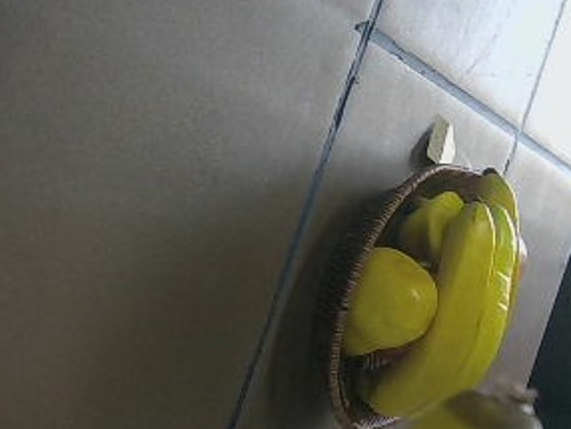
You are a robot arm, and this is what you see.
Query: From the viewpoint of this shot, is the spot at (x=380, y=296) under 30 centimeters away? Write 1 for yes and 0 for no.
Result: 0
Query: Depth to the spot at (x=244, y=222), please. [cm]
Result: 60.4
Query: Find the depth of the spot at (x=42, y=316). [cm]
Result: 47.6
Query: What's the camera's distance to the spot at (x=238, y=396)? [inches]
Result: 26.3
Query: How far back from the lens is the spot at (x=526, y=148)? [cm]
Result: 103.6
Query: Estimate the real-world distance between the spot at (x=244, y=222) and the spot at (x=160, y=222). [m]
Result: 0.084
